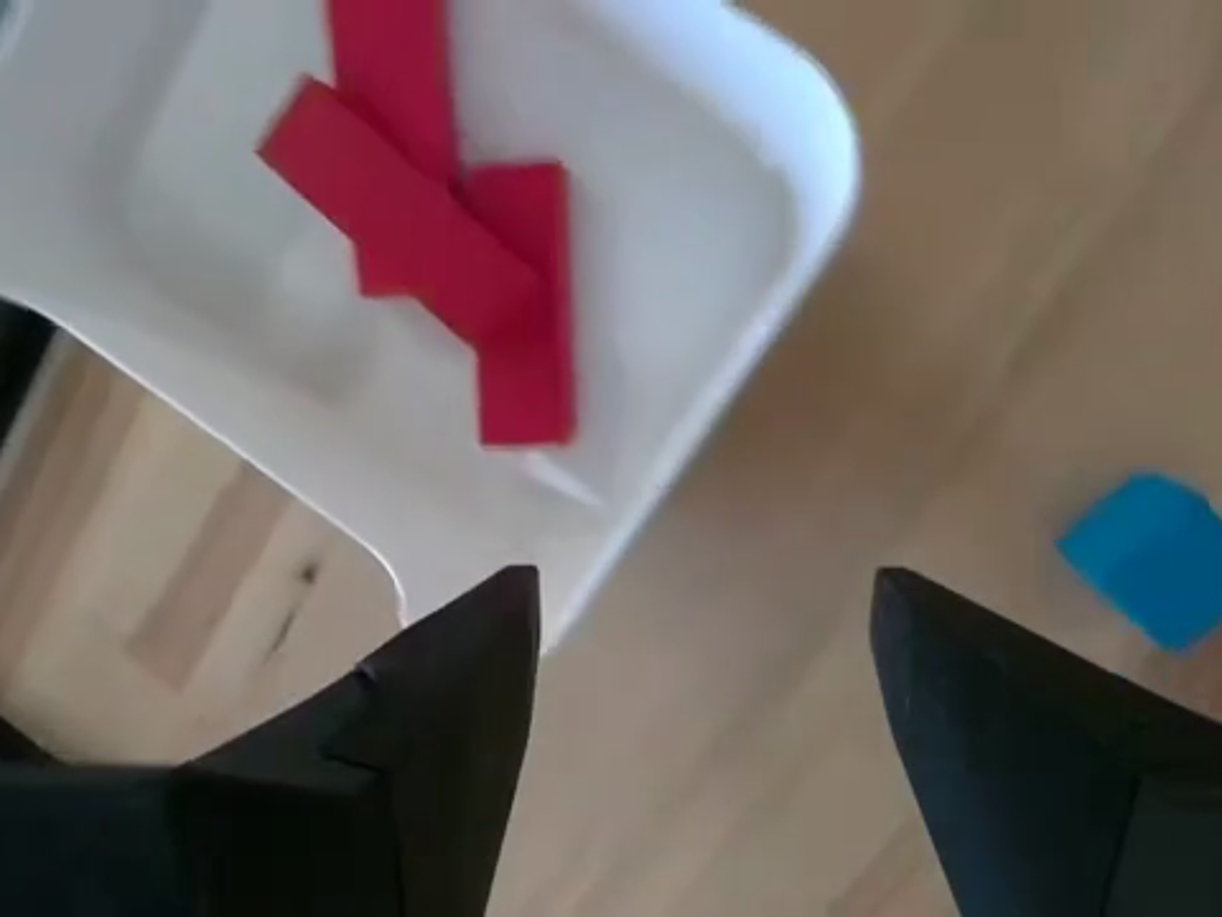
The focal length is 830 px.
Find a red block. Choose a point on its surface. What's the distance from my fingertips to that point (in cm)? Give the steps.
Where the fingertips would meet: pixel (721, 610), depth ~ 11.0 cm
Red block: pixel (398, 215), depth ~ 20.8 cm
Forward = object depth - fingertip depth = 20.8 - 11.0 = 9.8 cm
Right of the fingertips ~ -7.3 cm
Down from the fingertips ~ -8.3 cm
Distance = sqrt(forward**2 + right**2 + down**2) = sqrt(9.8**2 + (-7.3)**2 + (-8.3)**2) = 14.8 cm
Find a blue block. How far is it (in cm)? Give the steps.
Location: (1151, 546)
Edges: (1117, 605), (1214, 512)
Size in the image = sqrt((1214 - 1117)**2 + (605 - 512)**2) = 134 px
Real size ~ 3.1 cm
Depth = focal length * real size / size in the image = 830 * 3.1 / 134 = 19.2 cm
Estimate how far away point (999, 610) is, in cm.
23.2
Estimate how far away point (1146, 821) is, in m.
0.060
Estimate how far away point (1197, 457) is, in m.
0.218
